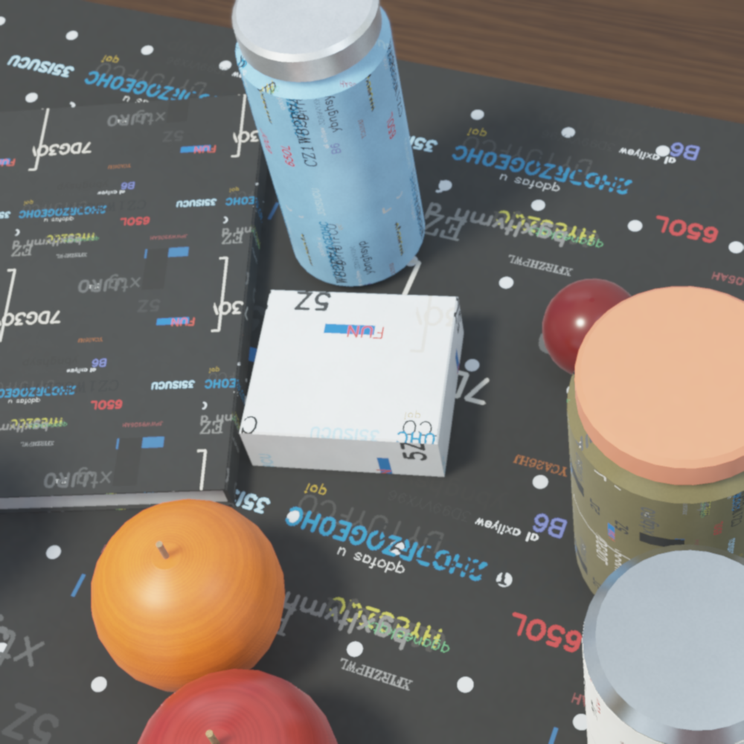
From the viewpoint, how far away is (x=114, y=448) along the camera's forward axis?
64.3 centimetres

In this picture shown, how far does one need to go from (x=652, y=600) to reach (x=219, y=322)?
28.0cm

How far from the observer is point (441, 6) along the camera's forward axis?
1830mm

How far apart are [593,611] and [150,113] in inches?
15.63

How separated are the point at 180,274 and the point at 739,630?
33.7 cm

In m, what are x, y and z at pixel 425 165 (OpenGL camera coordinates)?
(0.026, 0.101, -0.725)

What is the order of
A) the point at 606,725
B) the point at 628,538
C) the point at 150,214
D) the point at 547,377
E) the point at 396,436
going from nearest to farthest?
the point at 606,725
the point at 628,538
the point at 396,436
the point at 547,377
the point at 150,214

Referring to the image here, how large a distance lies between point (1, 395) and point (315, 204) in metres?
0.167

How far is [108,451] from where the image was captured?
642 mm

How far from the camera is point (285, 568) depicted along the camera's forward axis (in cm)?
61.7

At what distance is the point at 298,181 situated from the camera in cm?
62.7

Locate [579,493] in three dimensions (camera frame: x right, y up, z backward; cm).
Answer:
(7.4, -4.3, -53.1)

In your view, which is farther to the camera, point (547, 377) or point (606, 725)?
point (547, 377)

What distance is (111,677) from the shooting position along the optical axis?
602 millimetres

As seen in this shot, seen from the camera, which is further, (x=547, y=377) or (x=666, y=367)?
(x=547, y=377)

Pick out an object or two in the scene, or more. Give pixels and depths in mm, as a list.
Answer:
- jar (332,133): 598 mm

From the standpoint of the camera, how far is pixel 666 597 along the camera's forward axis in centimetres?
45.7

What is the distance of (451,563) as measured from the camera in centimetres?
60.8
